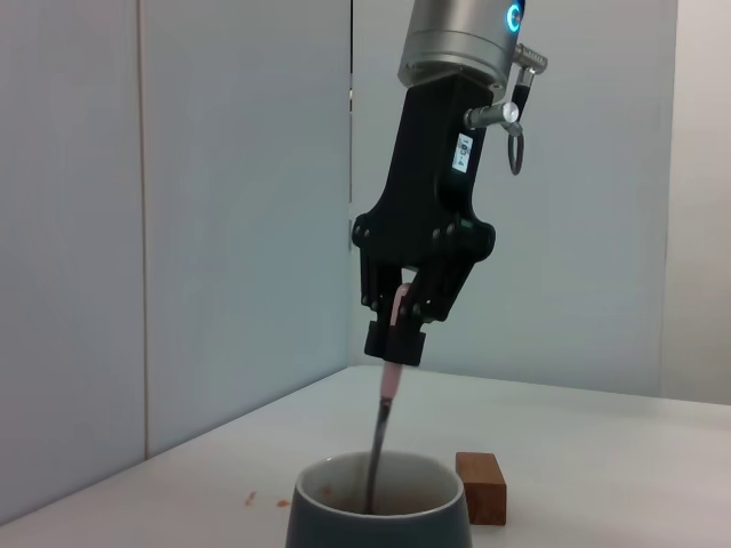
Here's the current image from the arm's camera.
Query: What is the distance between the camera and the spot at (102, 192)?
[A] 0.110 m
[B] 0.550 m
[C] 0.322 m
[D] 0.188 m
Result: [B] 0.550 m
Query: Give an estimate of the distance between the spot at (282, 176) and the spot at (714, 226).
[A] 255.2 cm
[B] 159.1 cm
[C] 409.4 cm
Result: [B] 159.1 cm
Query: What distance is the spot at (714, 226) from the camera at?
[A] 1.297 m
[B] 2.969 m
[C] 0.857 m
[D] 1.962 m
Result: [D] 1.962 m
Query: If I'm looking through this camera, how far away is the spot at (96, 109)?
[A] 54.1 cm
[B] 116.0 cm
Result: [A] 54.1 cm
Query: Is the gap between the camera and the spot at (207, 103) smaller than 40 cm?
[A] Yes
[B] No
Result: [B] No
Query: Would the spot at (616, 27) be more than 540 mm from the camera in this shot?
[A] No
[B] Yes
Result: [B] Yes
